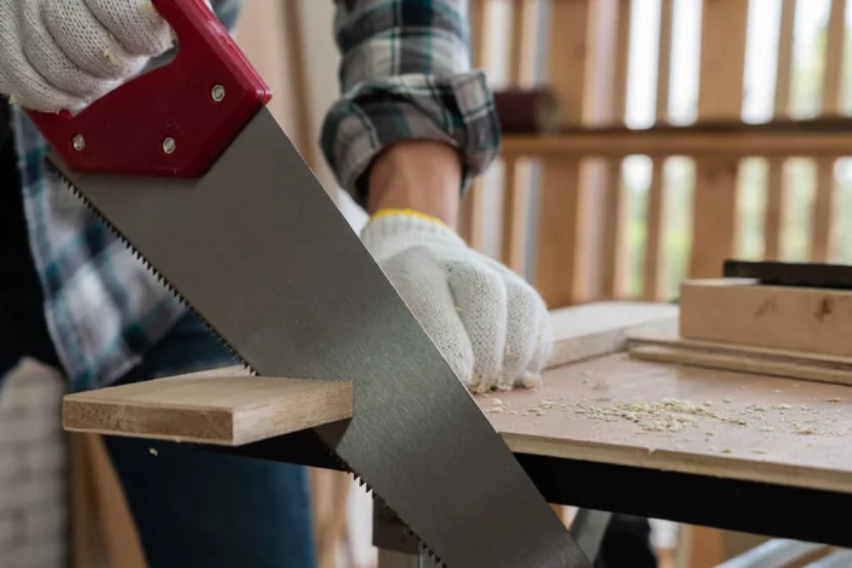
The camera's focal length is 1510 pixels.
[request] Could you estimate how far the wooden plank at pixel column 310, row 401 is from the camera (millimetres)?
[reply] Approx. 839 millimeters
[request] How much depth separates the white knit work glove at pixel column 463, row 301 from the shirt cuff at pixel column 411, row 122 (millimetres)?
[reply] Approx. 189 millimeters
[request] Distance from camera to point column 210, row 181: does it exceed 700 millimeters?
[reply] Yep
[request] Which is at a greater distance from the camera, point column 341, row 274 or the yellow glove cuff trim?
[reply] The yellow glove cuff trim
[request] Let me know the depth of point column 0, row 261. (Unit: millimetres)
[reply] Approx. 1245 millimeters
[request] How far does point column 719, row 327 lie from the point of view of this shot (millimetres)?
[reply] Approx. 1138 millimeters
